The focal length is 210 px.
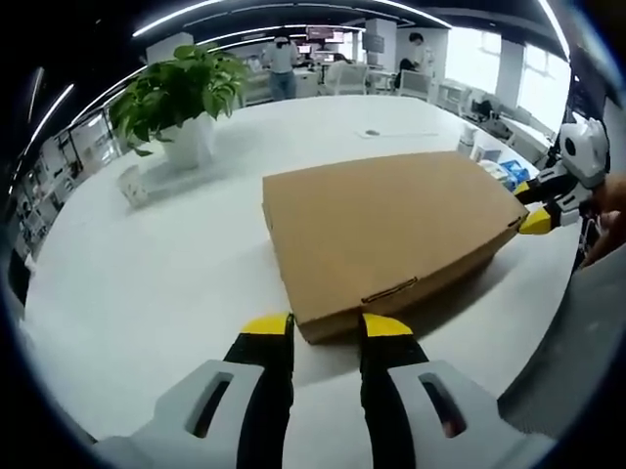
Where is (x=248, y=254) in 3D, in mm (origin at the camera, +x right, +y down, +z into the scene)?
(-93, 33, 254)

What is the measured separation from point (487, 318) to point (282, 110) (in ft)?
2.880

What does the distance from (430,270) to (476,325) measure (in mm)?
136

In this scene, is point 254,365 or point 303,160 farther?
point 303,160

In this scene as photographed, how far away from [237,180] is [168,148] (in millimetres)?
221

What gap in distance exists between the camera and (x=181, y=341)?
169 mm

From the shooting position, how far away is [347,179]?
20.3 centimetres

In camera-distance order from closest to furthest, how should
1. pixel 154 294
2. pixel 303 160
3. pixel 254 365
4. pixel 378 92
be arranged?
pixel 254 365 < pixel 154 294 < pixel 303 160 < pixel 378 92

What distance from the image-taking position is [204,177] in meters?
0.395

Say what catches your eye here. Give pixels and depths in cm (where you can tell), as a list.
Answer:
- round white table (147, 293)
- potted green plant (181, 103): 29.4 cm
- shut brown cardboard shoe box (386, 234): 15.4 cm
- small white cup (132, 186)

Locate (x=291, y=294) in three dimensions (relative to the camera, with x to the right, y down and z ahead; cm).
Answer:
(-1.9, 4.1, 12.5)

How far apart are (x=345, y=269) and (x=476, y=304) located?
0.636 ft

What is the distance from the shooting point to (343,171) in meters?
0.212

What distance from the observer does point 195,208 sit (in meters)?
0.323

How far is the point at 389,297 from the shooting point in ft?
0.419

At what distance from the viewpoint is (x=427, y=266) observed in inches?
5.34

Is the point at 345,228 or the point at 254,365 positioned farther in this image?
the point at 345,228

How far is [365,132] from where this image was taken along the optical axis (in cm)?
53.1
